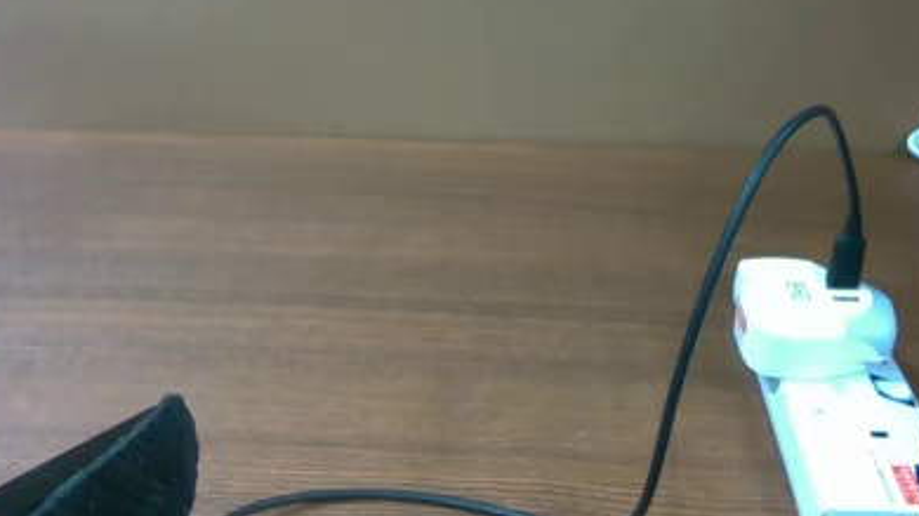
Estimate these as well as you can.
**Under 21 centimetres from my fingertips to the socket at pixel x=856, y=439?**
nope

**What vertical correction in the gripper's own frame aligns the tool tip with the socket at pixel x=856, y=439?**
down: 16.4 centimetres

